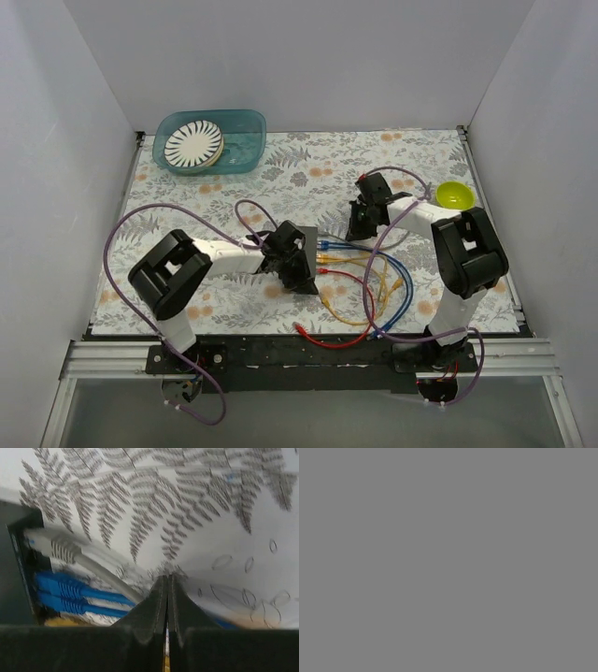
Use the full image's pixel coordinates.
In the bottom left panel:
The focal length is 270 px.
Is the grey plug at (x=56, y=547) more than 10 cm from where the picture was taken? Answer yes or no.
yes
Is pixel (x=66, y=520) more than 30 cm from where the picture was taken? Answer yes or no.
no
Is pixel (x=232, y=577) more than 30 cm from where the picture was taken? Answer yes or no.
no
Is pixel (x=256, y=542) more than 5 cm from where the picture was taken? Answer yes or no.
yes
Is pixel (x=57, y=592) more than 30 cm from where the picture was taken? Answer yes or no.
no
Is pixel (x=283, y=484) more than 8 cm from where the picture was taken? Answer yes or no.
yes
